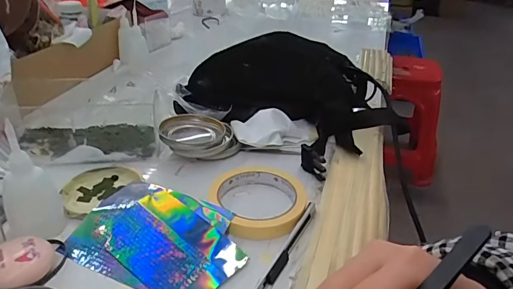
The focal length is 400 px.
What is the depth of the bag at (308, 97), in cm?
57.2
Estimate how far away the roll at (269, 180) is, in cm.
40.9
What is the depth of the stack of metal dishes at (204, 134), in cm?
50.1
